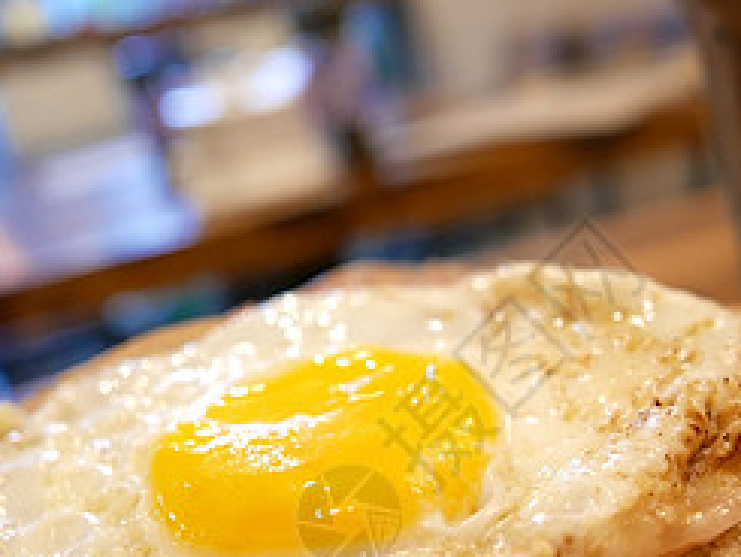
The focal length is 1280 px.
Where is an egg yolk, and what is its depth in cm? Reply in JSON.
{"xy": [325, 458], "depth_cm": 16.1}
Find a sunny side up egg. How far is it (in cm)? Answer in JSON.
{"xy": [328, 510], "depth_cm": 15.4}
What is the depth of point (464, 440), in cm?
16.3
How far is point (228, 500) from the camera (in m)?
0.157
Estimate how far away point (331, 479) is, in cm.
15.7
